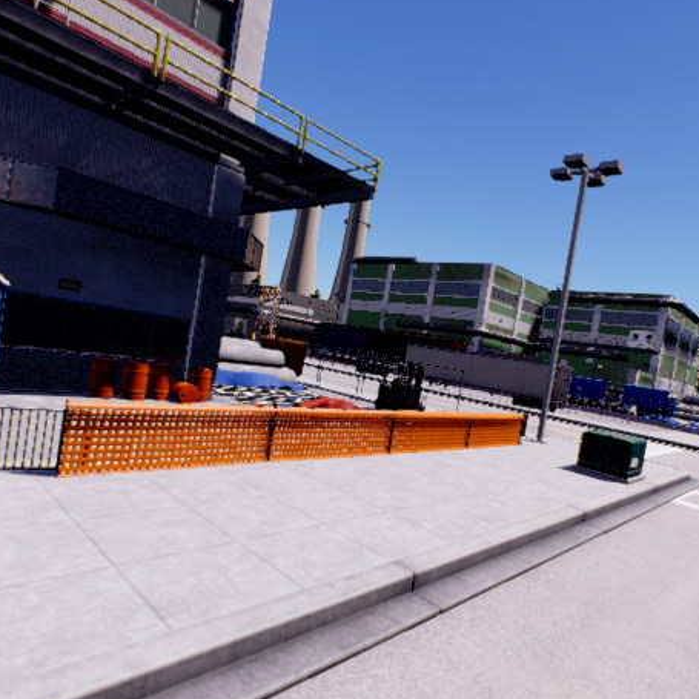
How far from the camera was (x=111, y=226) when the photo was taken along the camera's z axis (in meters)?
13.9

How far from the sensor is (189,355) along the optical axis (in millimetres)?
16545

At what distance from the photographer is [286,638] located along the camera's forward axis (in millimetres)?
4112

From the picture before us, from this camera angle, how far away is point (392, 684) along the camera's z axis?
12.5ft

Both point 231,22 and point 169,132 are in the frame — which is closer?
point 169,132

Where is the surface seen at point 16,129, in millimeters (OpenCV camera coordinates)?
(-8019, -5310, 13268)

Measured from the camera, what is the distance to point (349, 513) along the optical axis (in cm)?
694

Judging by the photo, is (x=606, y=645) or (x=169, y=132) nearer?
(x=606, y=645)

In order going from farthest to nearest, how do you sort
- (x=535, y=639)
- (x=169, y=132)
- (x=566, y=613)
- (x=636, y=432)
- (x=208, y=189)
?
(x=636, y=432), (x=208, y=189), (x=169, y=132), (x=566, y=613), (x=535, y=639)

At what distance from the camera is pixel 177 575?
4.67 metres

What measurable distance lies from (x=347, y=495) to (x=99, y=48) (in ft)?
35.2

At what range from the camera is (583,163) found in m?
16.4

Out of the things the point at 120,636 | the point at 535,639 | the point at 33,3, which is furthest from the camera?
the point at 33,3

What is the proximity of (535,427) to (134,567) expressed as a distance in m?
22.9

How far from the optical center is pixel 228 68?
54.4ft

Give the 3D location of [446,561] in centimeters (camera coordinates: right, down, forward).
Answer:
(117, 253, 564)

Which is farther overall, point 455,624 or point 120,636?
point 455,624

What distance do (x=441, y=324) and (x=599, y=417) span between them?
2605 cm

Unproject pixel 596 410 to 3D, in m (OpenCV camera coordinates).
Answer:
(21.90, 5.47, 40.96)

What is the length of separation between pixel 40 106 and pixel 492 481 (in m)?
14.3

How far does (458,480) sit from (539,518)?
2222 mm

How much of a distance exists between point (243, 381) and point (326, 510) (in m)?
13.2

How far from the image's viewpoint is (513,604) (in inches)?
210
